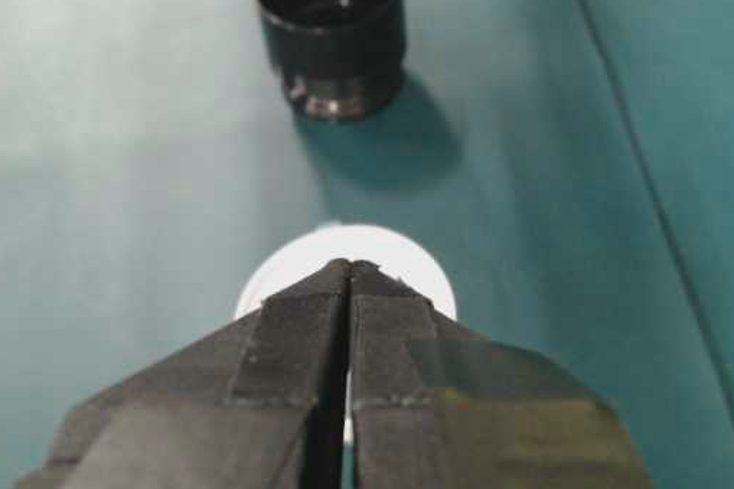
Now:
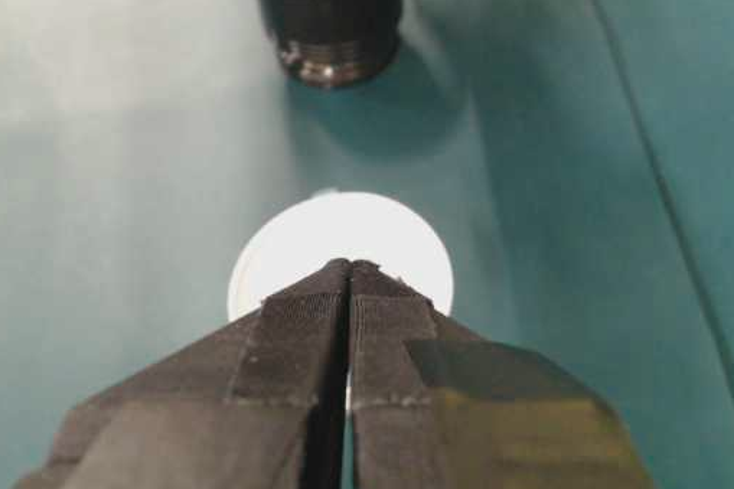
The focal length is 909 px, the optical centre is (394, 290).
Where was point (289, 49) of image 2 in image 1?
[294, 85]
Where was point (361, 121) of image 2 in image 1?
[365, 155]
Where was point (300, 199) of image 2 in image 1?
[302, 233]
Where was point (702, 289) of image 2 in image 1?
[704, 321]
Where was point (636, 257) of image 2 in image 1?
[637, 289]
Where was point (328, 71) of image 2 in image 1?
[332, 106]
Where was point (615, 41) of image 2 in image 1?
[615, 76]
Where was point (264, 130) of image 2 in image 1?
[269, 163]
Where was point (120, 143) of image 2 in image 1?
[127, 176]
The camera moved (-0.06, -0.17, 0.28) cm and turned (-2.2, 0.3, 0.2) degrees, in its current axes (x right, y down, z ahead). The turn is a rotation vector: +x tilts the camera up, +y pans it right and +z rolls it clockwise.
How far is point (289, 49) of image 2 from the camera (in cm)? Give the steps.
In image 1: (294, 85)
Lens distortion: small
Corrected for the turn = (294, 85) rotated by (2.2, -0.3, -0.2) degrees = (287, 48)
Disparity in x = 287 − 289 = -2 px, too small to triangulate
Depth ≈ 42.5 cm
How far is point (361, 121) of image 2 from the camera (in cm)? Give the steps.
In image 1: (365, 155)
Lens distortion: small
Corrected for the turn = (365, 155) rotated by (2.2, -0.3, -0.2) degrees = (359, 119)
Disparity in x = 359 − 361 = -2 px, too small to triangulate
Depth ≈ 44.5 cm
